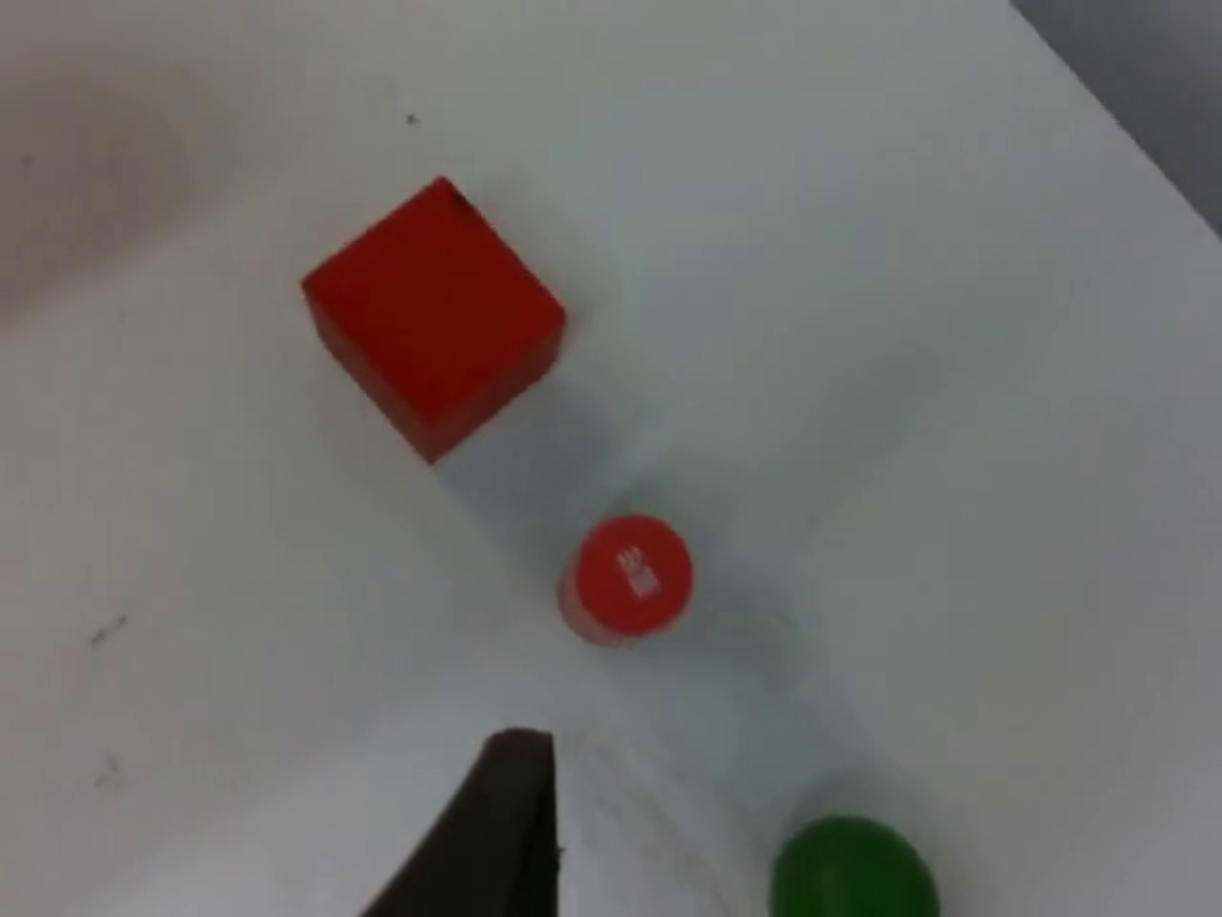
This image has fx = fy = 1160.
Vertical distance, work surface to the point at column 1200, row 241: 0 millimeters
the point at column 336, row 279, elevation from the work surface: 49 millimeters
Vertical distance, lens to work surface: 337 millimeters
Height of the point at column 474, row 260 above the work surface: 49 millimeters
